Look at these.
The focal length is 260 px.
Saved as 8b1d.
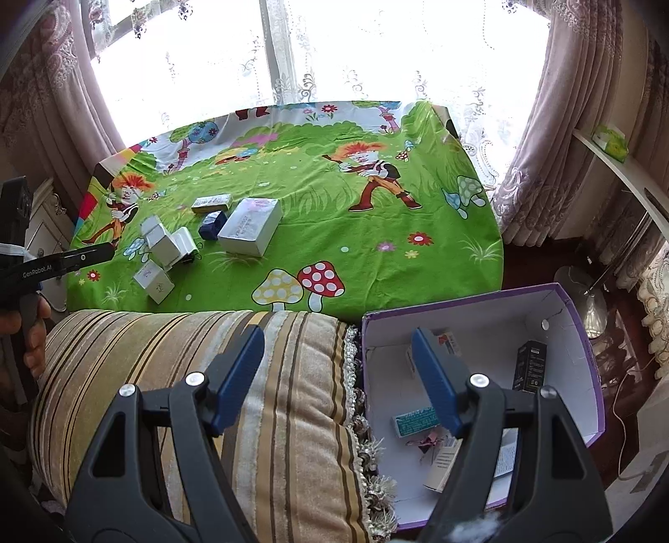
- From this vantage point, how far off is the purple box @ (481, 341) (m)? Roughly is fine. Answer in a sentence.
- In this image, the depth of the purple box @ (481, 341) is roughly 0.34 meters.
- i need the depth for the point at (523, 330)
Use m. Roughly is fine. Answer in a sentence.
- The point at (523, 330) has a depth from the camera of 0.34 meters.
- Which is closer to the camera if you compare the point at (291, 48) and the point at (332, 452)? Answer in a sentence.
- Depth-wise, of the point at (291, 48) and the point at (332, 452), the nearer is the point at (332, 452).
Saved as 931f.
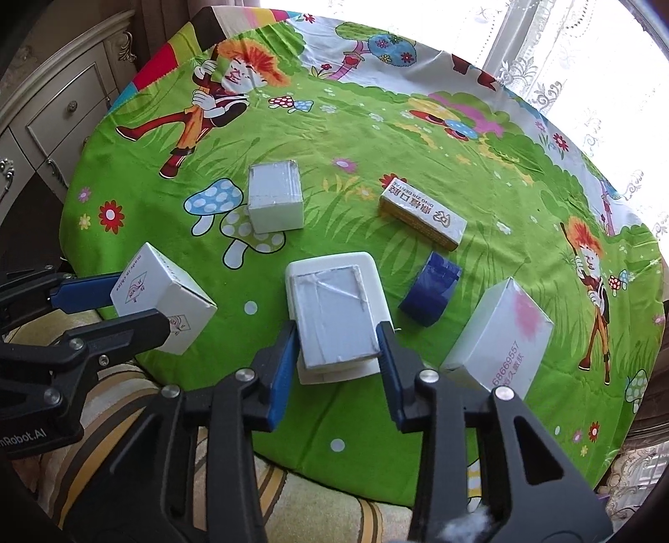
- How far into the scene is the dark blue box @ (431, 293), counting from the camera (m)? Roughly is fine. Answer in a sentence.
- Measured from the camera, the dark blue box @ (431, 293) is 0.17 meters away.
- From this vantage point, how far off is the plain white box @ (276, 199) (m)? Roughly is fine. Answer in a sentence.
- The range from the camera to the plain white box @ (276, 199) is 0.17 meters.
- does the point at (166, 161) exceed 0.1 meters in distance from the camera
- Yes.
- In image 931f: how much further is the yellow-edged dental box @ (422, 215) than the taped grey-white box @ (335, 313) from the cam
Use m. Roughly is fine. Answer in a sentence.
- The depth of the yellow-edged dental box @ (422, 215) exceeds that of the taped grey-white box @ (335, 313) by 0.10 meters.
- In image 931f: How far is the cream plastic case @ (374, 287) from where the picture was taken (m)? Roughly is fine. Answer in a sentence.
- The cream plastic case @ (374, 287) lies at roughly 0.16 meters from the camera.
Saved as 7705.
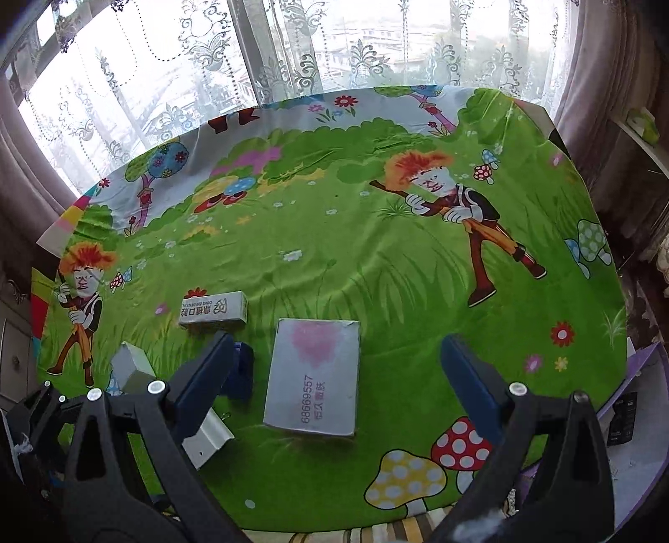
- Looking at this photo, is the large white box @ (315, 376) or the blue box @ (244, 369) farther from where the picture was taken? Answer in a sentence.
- Given the large white box @ (315, 376) and the blue box @ (244, 369), the farther one from the lens is the blue box.
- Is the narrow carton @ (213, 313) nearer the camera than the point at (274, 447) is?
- No.
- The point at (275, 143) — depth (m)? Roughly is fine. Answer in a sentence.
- Relative to the camera, the point at (275, 143) sits at a depth of 0.42 meters.
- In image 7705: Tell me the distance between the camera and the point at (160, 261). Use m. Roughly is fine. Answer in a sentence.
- Measured from the camera, the point at (160, 261) is 0.31 meters away.
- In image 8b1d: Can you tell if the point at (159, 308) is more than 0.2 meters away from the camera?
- Yes.
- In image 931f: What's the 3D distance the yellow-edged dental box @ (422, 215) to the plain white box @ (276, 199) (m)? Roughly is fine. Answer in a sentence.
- The distance of the yellow-edged dental box @ (422, 215) from the plain white box @ (276, 199) is about 0.12 meters.
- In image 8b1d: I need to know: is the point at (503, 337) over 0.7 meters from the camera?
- No.
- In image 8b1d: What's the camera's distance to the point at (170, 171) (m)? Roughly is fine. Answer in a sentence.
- As far as I can tell, the point at (170, 171) is 0.58 meters from the camera.
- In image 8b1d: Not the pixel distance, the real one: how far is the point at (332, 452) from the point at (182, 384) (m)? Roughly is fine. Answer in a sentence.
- The estimated distance from the point at (182, 384) to the point at (332, 452) is 0.11 meters.
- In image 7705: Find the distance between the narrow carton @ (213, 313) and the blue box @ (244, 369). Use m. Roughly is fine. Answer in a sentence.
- The direct distance between the narrow carton @ (213, 313) and the blue box @ (244, 369) works out to 0.07 meters.
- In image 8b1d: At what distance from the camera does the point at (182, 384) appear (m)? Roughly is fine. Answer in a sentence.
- The estimated depth of the point at (182, 384) from the camera is 0.07 meters.
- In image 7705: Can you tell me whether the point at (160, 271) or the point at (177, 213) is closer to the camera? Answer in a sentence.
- Between the point at (160, 271) and the point at (177, 213), the lens is nearest to the point at (160, 271).
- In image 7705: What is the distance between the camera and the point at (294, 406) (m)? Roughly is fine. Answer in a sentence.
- From where the picture was taken, the point at (294, 406) is about 0.16 meters away.
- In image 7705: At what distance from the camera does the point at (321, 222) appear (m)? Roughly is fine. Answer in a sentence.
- The point at (321, 222) appears at a camera distance of 0.31 meters.
